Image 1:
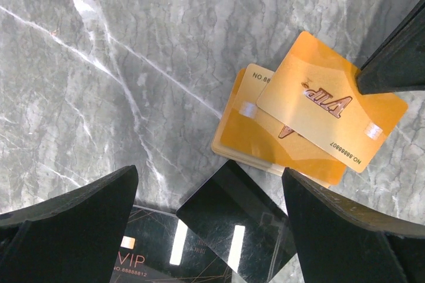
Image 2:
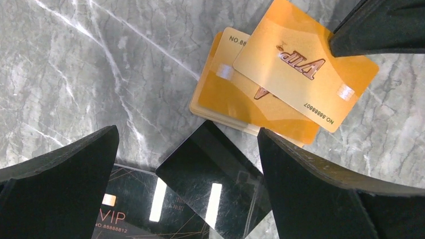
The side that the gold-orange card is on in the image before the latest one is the right.
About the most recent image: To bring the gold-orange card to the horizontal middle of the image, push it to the left.
